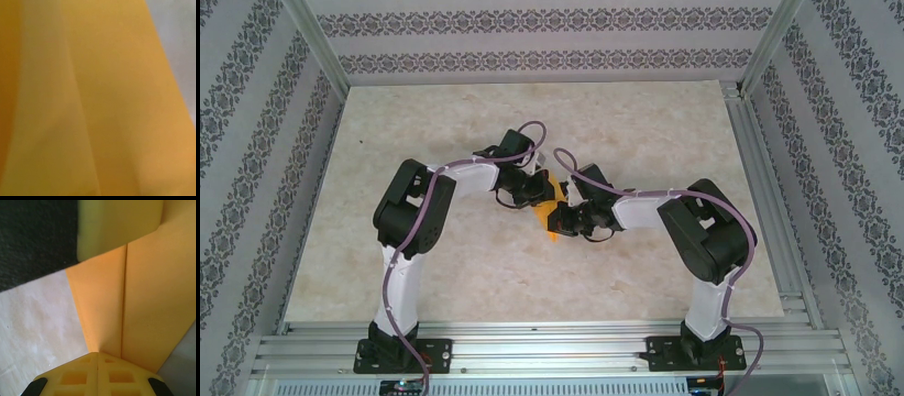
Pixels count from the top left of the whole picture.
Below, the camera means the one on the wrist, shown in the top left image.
> what depth is the paper located at (110, 87) at
70 mm
> the spot at (195, 149) further from lens than the spot at (46, 157)
yes
> By how much does the camera's distance to the spot at (147, 188) exceed its distance to the spot at (60, 103)?
25 mm
> dist the paper located at (110, 87) to the spot at (46, 157)?
23 mm
> Distance of the spot at (188, 183) from the lens?
102 mm
> How far away from the viewer does the spot at (145, 128) sit?
81 mm
